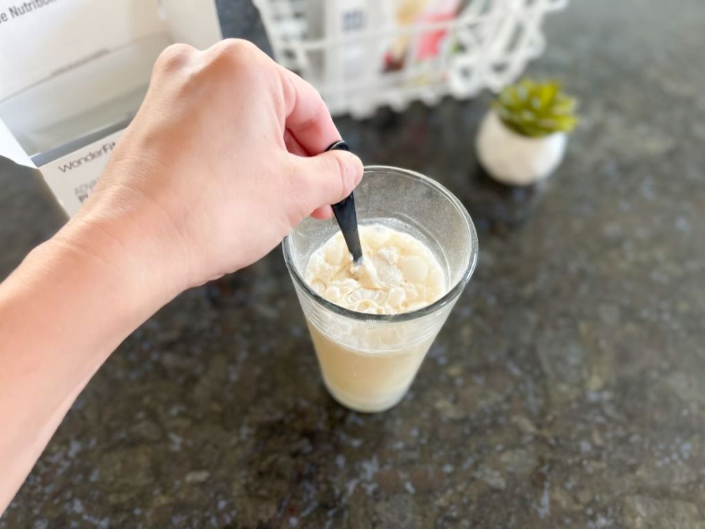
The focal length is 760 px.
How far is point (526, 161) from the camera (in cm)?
52.2
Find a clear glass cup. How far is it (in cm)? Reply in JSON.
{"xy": [384, 339], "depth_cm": 35.9}
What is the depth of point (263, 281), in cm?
48.8
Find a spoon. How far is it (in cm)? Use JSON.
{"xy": [347, 215], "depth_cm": 36.2}
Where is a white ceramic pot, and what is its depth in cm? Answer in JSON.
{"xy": [517, 152], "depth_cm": 52.0}
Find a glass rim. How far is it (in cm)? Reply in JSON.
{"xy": [411, 313], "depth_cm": 33.5}
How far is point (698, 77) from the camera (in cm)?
63.2
